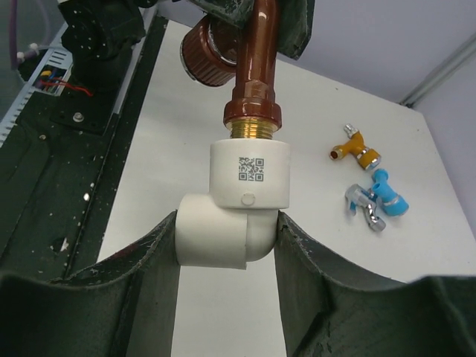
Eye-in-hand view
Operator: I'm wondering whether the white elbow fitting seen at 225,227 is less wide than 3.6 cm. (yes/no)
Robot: no
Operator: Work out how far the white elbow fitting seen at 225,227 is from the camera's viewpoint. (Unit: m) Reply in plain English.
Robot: From where the picture was taken, the white elbow fitting seen at 225,227 is about 0.124 m away.
